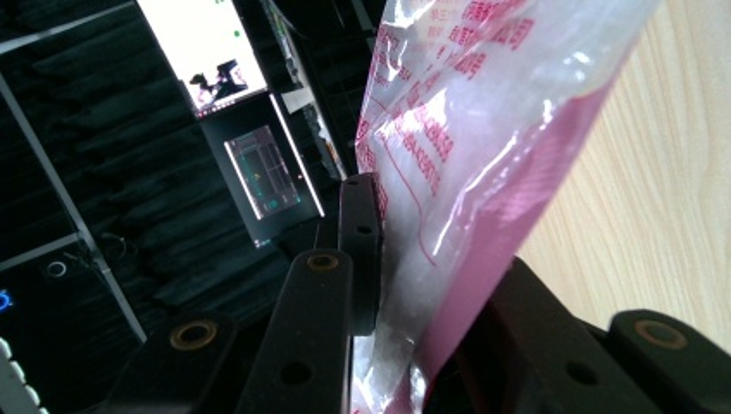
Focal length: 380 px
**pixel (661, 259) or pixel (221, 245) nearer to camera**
pixel (661, 259)

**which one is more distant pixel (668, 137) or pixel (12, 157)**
pixel (12, 157)

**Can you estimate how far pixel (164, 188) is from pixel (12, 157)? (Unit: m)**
0.94

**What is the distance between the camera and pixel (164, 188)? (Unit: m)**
2.46

